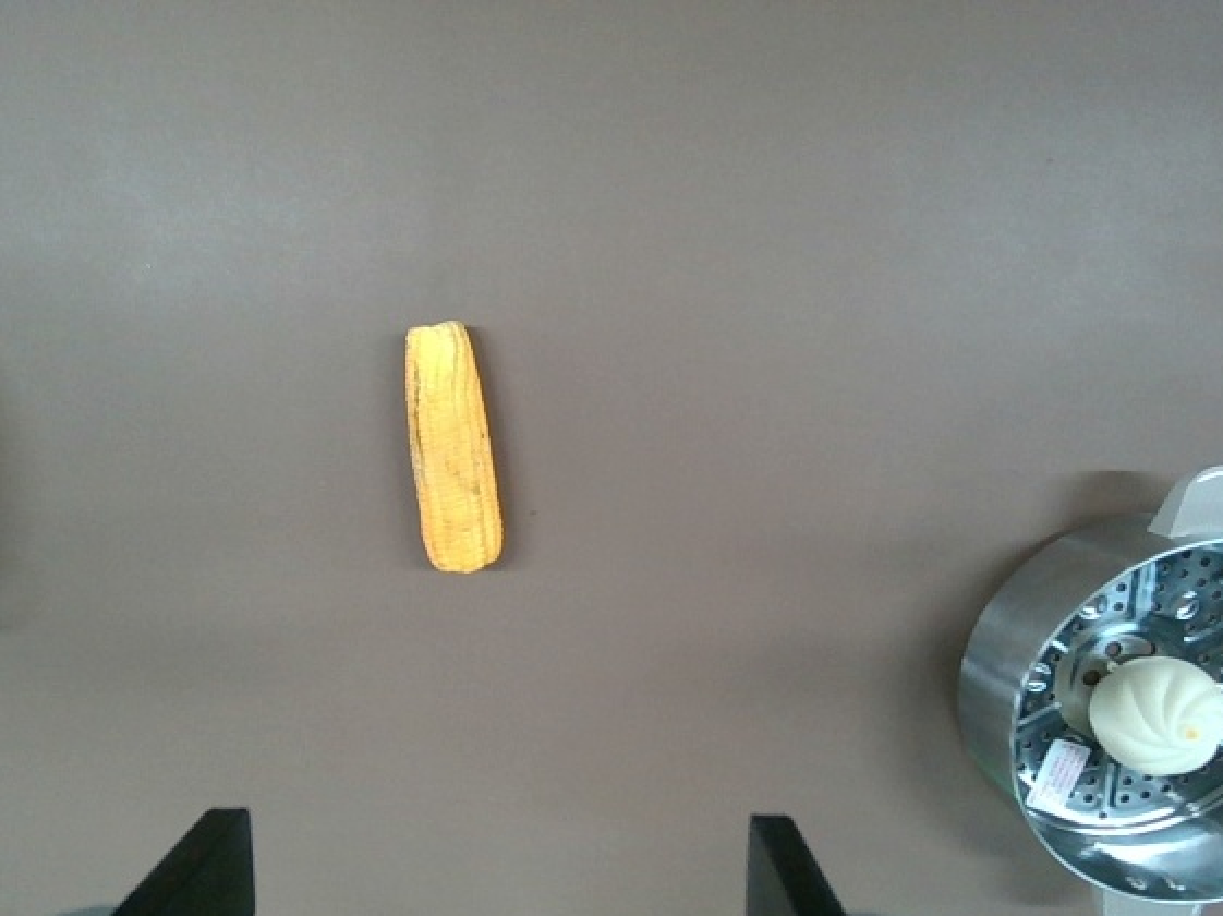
- Out of the yellow corn cob at 450,435 and the perforated steamer basket at 1156,827, which one is the farther away?
- The perforated steamer basket.
- check: width of the yellow corn cob at 450,435 < 3.5cm?
- No.
- What is the longest dimension of the yellow corn cob at 450,435 in centimeters? A rough figure will do.
- 15cm.
- Any idea how far the yellow corn cob at 450,435 is from the perforated steamer basket at 1156,827 in centimeters? A rough figure will do.
- 56cm.
